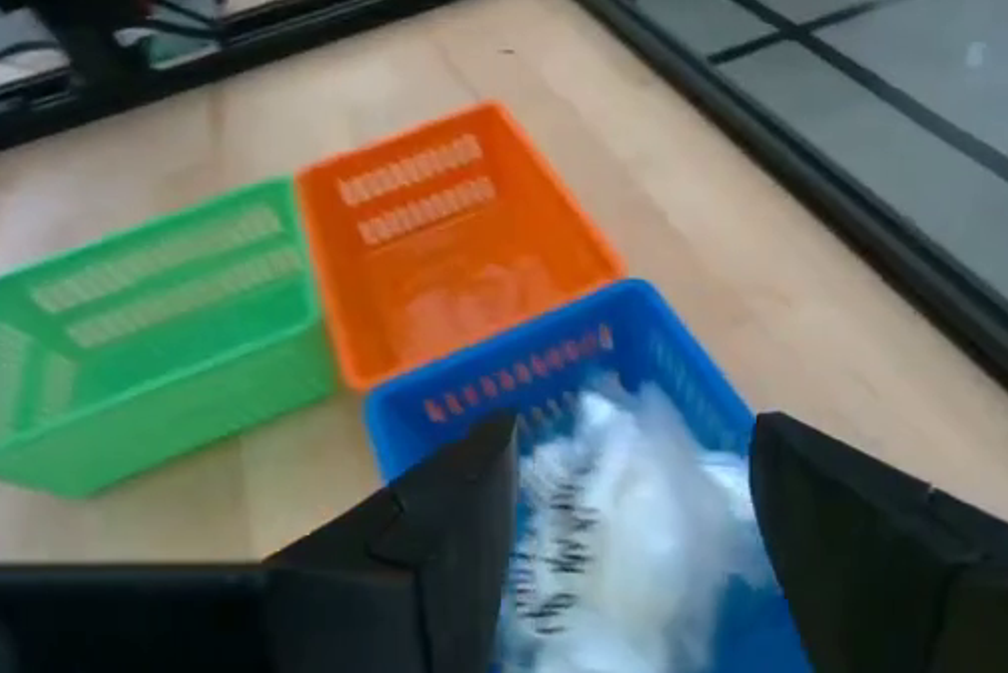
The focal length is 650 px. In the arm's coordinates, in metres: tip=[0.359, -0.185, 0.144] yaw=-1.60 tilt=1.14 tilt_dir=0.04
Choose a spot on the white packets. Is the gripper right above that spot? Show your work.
White packets: at (623, 530)
Where the gripper would land: (653, 629)
Offset right in the image ≈ -0.007 m
Offset up in the image ≈ 0.025 m
Image right, in the arm's axes = (cos(yaw), sin(yaw)) = (cos(-1.60), sin(-1.60)) = (-0.029, -1.000)
Image up, in the arm's axes = (-sin(yaw), cos(yaw)) = (1.000, -0.029)
Move = offset right × image right + offset up × image up = -0.007 × (-0.029, -1.000) + 0.025 × (1.000, -0.029) = (0.025, 0.006) m
New position = tip + move = (0.359, -0.185) + (0.025, 0.006) = (0.384, -0.179) m
Distance to move = √(0.025² + 0.006²) = 0.026 m
Lined up (within 0.02 m)? 0.026 ≥ 0.02, so no
